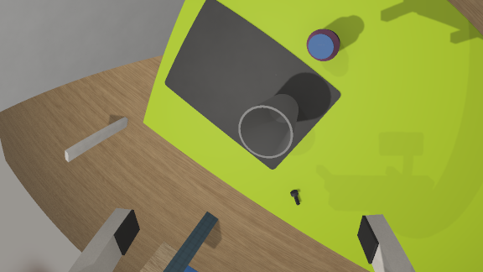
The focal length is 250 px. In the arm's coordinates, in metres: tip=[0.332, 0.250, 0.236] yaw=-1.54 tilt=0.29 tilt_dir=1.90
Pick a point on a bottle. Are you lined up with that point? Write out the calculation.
Bottle: pixel (323, 44)
Going straight down, the gripper lands at: (319, 79)
Offset right in the image ≈ 0.010 m
Offset up in the image ≈ 0.063 m
Image right, in the arm's axes = (cos(yaw), sin(yaw)) = (cos(-1.54), sin(-1.54)) = (0.031, -1.000)
Image up, in the arm's axes = (-sin(yaw), cos(yaw)) = (1.000, 0.031)
Move = offset right × image right + offset up × image up = 0.010 × (0.031, -1.000) + 0.063 × (1.000, 0.031) = (0.063, -0.008) m
Goal = tip + move = (0.332, 0.250) + (0.063, -0.008) = (0.395, 0.242) m
Length of the move = √(0.063² + (-0.008)²) = 0.064 m
Lined up (within 0.02 m)? 0.064 ≥ 0.02, so no
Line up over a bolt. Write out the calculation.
Bolt: pixel (295, 195)
Going straight down, the gripper lands at: (319, 79)
Offset right in the image ≈ -0.024 m
Offset up in the image ≈ -0.224 m
Image right, in the arm's axes = (cos(yaw), sin(yaw)) = (cos(-1.54), sin(-1.54)) = (0.031, -1.000)
Image up, in the arm's axes = (-sin(yaw), cos(yaw)) = (1.000, 0.031)
Move = offset right × image right + offset up × image up = -0.024 × (0.031, -1.000) + (-0.224) × (1.000, 0.031) = (-0.225, 0.017) m
Goal = tip + move = (0.332, 0.250) + (-0.225, 0.017) = (0.107, 0.267) m
Length of the move = √((-0.225)² + 0.017²) = 0.226 m
Lined up already (within 0.02 m)? 0.226 ≥ 0.02, so no
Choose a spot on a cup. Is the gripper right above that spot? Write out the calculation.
Cup: pixel (269, 126)
Going straight down, the gripper lands at: (319, 79)
Offset right in the image ≈ -0.073 m
Offset up in the image ≈ -0.079 m
Image right, in the arm's axes = (cos(yaw), sin(yaw)) = (cos(-1.54), sin(-1.54)) = (0.031, -1.000)
Image up, in the arm's axes = (-sin(yaw), cos(yaw)) = (1.000, 0.031)
Move = offset right × image right + offset up × image up = -0.073 × (0.031, -1.000) + (-0.079) × (1.000, 0.031) = (-0.081, 0.071) m
Goal = tip + move = (0.332, 0.250) + (-0.081, 0.071) = (0.251, 0.321) m
Length of the move = √((-0.081)² + 0.071²) = 0.108 m
Lined up (within 0.02 m)? 0.108 ≥ 0.02, so no
